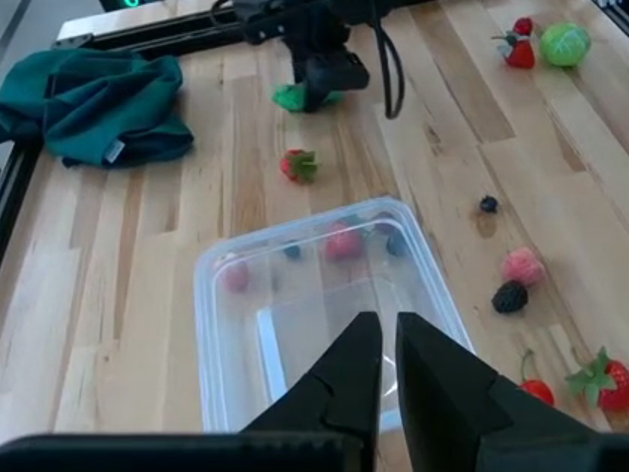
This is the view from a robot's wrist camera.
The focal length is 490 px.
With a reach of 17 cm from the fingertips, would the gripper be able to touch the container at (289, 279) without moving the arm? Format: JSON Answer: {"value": false}
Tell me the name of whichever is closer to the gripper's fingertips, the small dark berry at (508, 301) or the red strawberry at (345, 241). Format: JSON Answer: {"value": "small dark berry"}
